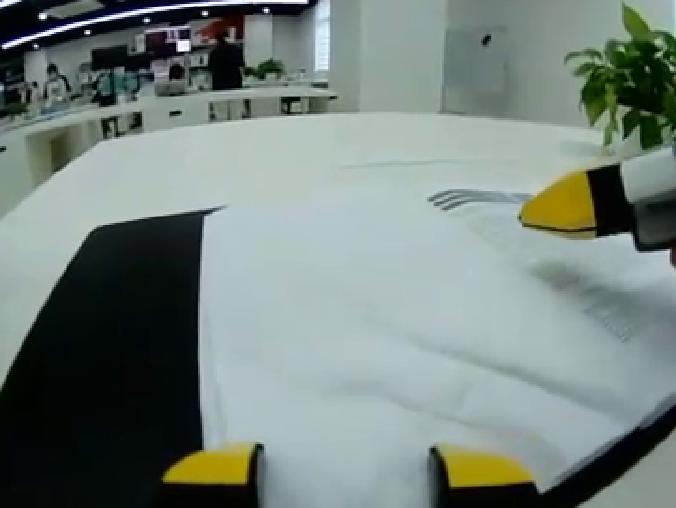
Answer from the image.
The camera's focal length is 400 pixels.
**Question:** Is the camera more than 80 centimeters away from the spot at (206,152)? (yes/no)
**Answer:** No.

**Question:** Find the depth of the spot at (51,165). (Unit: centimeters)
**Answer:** About 212.1 centimeters.

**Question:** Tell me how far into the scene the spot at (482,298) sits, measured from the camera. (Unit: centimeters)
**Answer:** About 19.5 centimeters.

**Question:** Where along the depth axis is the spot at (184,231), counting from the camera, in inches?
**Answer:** About 11.7 inches.

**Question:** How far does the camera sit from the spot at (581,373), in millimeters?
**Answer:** About 138 millimeters.

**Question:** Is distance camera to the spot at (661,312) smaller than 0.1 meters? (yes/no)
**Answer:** No.

